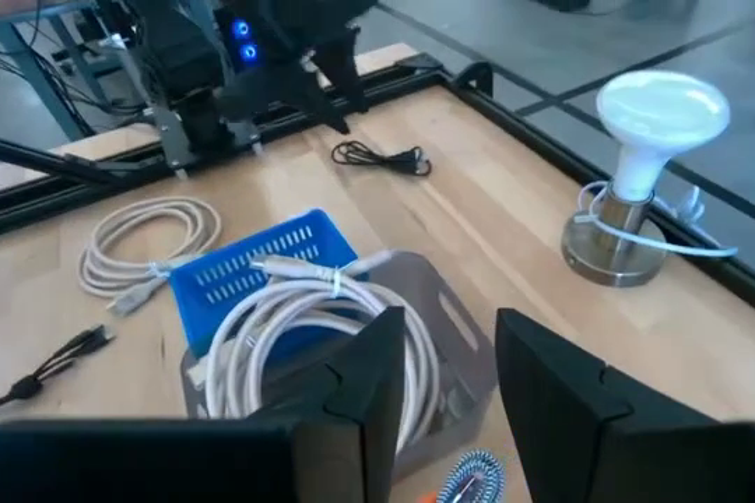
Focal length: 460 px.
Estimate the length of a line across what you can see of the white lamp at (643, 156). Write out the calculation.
Actual size ≈ 18.8 cm
Edges: (595, 279), (677, 73)
Size in pixels = sqrt((677 - 595)^2 + (279 - 73)^2) = 222 px
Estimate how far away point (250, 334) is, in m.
0.305
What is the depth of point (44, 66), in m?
1.496
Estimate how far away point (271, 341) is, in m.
0.306
